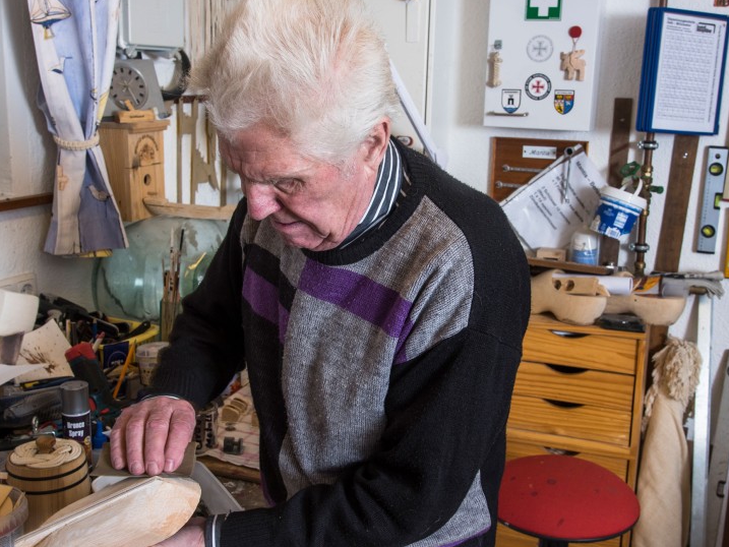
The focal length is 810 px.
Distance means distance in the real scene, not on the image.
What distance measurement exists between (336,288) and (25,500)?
1.67 feet

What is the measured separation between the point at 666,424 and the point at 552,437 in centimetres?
37

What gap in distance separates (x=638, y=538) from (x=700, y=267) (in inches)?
33.1

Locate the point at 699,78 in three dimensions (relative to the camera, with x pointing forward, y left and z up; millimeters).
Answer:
(2383, -957, 558)

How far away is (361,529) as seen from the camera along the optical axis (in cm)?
96

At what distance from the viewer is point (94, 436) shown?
152 cm

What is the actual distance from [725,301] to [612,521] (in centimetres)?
111

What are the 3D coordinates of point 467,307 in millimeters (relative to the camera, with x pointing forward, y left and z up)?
(959, -120, -40)

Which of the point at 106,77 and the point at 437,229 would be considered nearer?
the point at 437,229

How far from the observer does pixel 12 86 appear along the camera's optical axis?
202 cm

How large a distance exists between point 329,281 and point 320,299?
0.09 ft

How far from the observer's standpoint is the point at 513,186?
2.66 meters

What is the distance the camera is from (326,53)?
2.83 ft

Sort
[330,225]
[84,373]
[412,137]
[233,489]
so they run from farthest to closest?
[412,137]
[84,373]
[233,489]
[330,225]

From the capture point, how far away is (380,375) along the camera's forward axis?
3.31 feet

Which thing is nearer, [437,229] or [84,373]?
[437,229]

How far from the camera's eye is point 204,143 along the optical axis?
2632 mm

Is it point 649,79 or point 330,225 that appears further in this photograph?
point 649,79

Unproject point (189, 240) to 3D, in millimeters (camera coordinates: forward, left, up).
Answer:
(2170, 472, 89)

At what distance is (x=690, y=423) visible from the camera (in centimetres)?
259

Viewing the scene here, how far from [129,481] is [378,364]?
0.35 m

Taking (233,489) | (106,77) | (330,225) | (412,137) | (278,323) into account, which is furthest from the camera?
(412,137)

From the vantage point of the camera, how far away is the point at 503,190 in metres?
2.68
